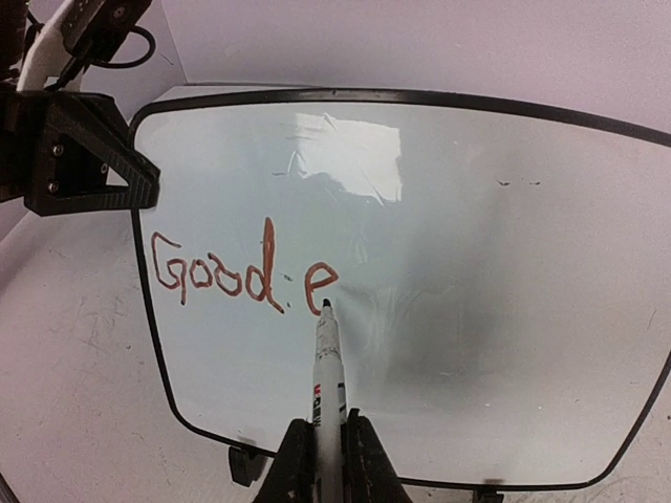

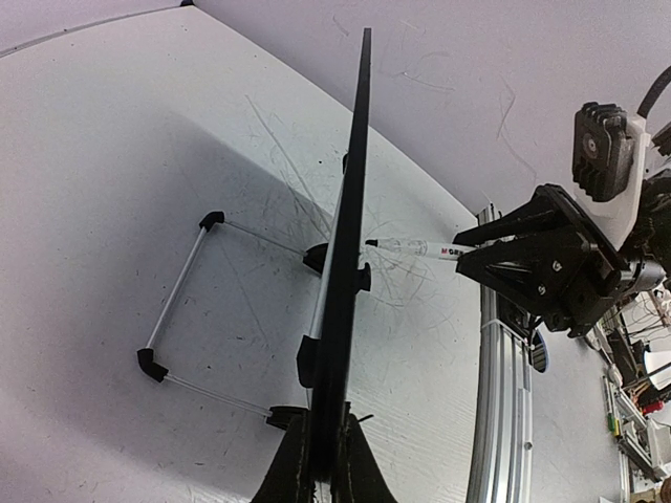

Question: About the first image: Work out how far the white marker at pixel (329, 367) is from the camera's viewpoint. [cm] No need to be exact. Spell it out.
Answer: Eleven centimetres

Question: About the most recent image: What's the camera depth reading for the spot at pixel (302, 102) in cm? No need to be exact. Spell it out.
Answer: Fifty-four centimetres

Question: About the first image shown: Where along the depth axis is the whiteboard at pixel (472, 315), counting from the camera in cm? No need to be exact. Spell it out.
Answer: Fifteen centimetres

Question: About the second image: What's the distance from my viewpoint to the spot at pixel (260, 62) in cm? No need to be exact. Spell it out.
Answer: Fifty-four centimetres

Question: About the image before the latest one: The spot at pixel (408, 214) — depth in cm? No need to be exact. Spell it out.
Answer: Fourteen centimetres

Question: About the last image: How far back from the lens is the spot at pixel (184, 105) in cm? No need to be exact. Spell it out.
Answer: Thirty-eight centimetres

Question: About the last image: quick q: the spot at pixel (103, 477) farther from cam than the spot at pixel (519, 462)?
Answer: Nope

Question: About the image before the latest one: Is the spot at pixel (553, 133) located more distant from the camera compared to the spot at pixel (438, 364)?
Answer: Nope

